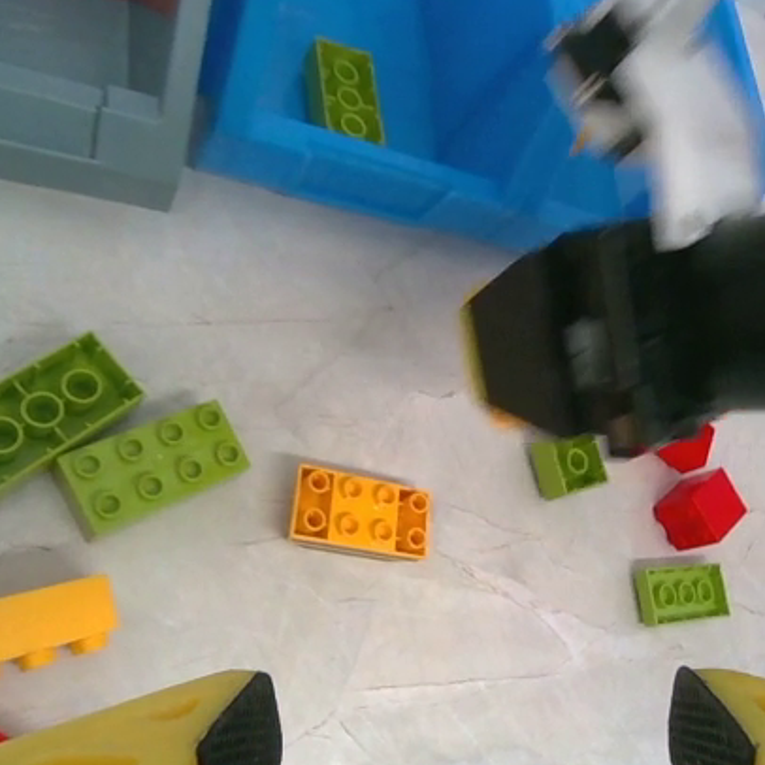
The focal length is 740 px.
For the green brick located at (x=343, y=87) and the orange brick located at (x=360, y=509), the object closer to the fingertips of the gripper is the orange brick.
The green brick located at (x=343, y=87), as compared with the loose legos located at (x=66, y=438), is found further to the right in the image.
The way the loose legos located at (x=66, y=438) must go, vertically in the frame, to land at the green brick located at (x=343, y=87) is up.
